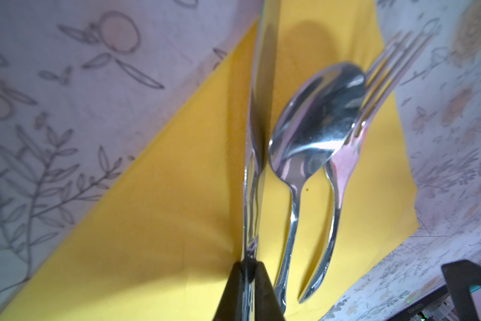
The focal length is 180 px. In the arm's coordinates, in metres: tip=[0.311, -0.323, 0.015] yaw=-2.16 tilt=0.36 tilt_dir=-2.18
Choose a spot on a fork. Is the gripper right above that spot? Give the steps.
Fork: pixel (383, 77)
Spot straight below the gripper: (247, 272)
Error right in the picture ≈ 0.063 m
Error up in the picture ≈ 0.086 m
Picture right, in the arm's axes = (cos(yaw), sin(yaw)) = (cos(-2.16), sin(-2.16)) = (-0.556, -0.831)
Picture up, in the arm's axes = (-sin(yaw), cos(yaw)) = (0.831, -0.556)
Move = error right * picture right + error up * picture up = 0.063 * (-0.556, -0.831) + 0.086 * (0.831, -0.556) = (0.036, -0.100) m
Goal = tip + move = (0.311, -0.323) + (0.036, -0.100) = (0.347, -0.423) m
Distance to move = sqrt(0.036^2 + (-0.100)^2) = 0.106 m
Lined up (within 0.02 m)? 0.106 >= 0.02, so no
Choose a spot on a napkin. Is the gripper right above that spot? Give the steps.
Napkin: pixel (143, 262)
Spot straight below the gripper: (247, 272)
Error right in the picture ≈ -0.044 m
Error up in the picture ≈ 0.022 m
Picture right, in the arm's axes = (cos(yaw), sin(yaw)) = (cos(-2.16), sin(-2.16)) = (-0.556, -0.831)
Picture up, in the arm's axes = (-sin(yaw), cos(yaw)) = (0.831, -0.556)
Move = error right * picture right + error up * picture up = -0.044 * (-0.556, -0.831) + 0.022 * (0.831, -0.556) = (0.043, 0.024) m
Goal = tip + move = (0.311, -0.323) + (0.043, 0.024) = (0.354, -0.299) m
Distance to move = sqrt(0.043^2 + 0.024^2) = 0.049 m
Lined up (within 0.02 m)? 0.049 >= 0.02, so no
